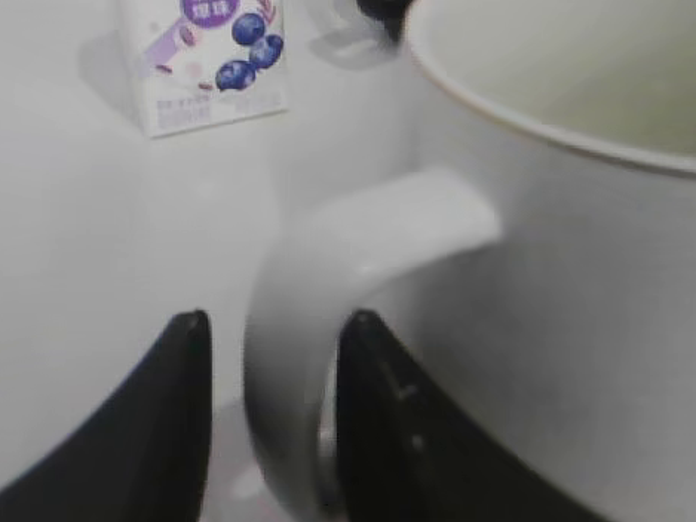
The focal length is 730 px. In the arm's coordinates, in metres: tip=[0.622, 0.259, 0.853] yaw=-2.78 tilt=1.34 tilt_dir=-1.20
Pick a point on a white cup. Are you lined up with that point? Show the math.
White cup: at (583, 212)
Spot straight below the gripper: (276, 492)
Offset right in the picture ≈ 0.038 m
Offset up in the picture ≈ -0.013 m, ignoring height (the point only appears above the landing spot because of the viewpoint)
Picture right, in the arm's axes = (cos(yaw), sin(yaw)) = (cos(-2.78), sin(-2.78)) = (-0.935, -0.354)
Picture up, in the arm's axes = (-sin(yaw), cos(yaw)) = (0.354, -0.935)
Move = offset right × picture right + offset up × picture up = 0.038 × (-0.935, -0.354) + (-0.013) × (0.354, -0.935) = (-0.040, -0.001) m
New position = tip + move = (0.622, 0.259) + (-0.040, -0.001) = (0.582, 0.258) m
Distance to move = √((-0.040)² + (-0.001)²) = 0.040 m
Lined up (within 0.02 m)? 0.040 ≥ 0.02, so no
